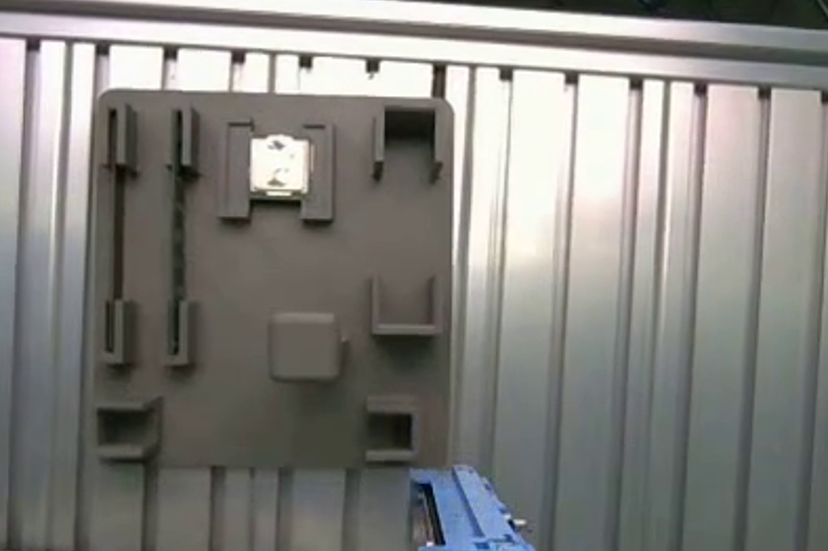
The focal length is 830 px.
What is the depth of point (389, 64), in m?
0.498
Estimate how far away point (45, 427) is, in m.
0.493
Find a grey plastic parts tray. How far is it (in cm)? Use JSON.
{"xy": [272, 322], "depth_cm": 35.3}
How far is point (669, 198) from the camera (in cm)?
50.8
